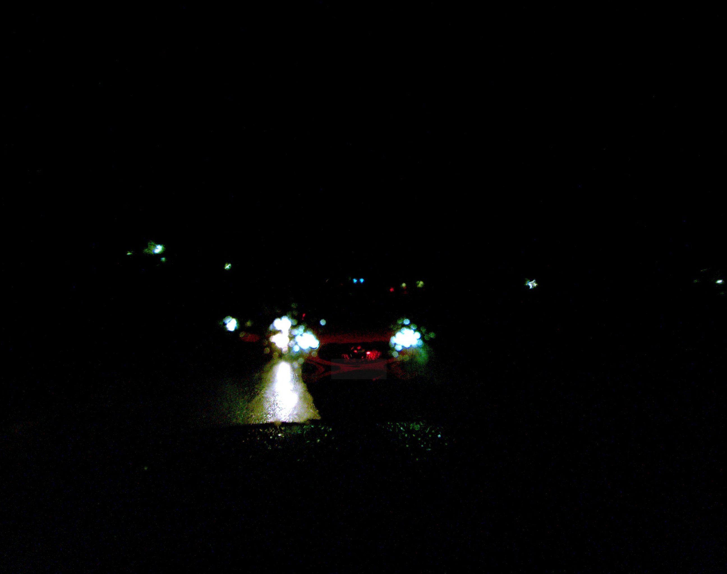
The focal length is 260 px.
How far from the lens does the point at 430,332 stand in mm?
8950

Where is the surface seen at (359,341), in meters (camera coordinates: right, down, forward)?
(-0.08, 0.70, 3.47)

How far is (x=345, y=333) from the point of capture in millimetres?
3720

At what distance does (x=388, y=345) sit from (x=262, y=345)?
3.49 metres

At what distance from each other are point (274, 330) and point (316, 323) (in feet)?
6.54

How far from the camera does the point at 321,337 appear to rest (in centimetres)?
369

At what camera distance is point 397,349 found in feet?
11.0

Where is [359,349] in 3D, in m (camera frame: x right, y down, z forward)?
(-0.06, 0.78, 3.29)

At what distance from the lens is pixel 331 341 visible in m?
3.52

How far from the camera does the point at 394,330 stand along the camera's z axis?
395 centimetres

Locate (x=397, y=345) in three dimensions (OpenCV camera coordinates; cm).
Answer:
(44, 76, 348)

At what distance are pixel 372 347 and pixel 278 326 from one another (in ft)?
10.9

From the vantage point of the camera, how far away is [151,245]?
194 ft

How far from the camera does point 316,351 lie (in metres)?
3.34

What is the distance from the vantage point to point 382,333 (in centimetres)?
377
